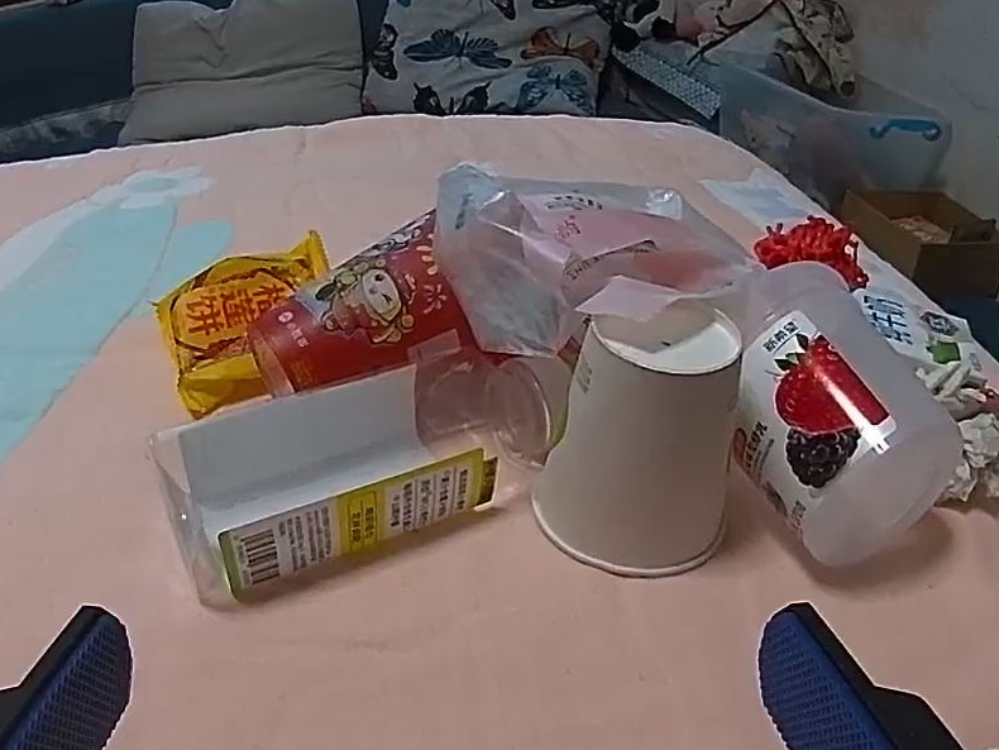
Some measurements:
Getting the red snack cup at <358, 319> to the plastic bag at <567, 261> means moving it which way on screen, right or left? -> Right
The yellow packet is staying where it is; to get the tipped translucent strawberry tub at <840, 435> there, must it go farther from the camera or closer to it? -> Farther
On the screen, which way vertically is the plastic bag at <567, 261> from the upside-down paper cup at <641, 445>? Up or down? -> Up
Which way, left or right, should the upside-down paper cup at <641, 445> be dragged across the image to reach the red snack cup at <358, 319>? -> Left
